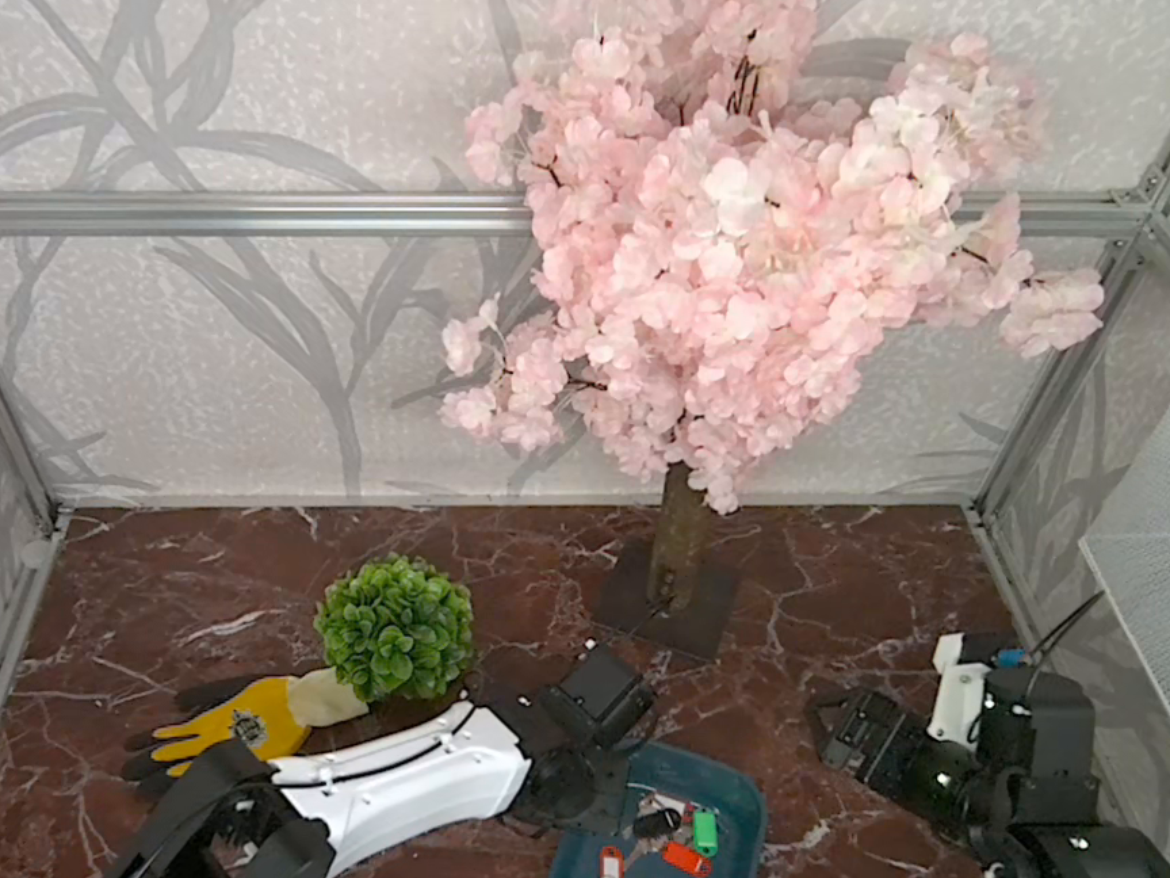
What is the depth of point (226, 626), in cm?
111.4
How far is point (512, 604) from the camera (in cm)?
114.0
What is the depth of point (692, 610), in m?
1.12
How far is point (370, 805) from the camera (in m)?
0.54
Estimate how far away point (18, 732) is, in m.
1.03
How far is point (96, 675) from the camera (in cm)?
107.6
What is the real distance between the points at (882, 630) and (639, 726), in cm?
49.1
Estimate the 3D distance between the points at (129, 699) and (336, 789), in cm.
59.3
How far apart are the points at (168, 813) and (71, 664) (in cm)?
62.7
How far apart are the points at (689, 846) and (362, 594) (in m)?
0.39
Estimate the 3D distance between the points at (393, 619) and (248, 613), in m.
0.27
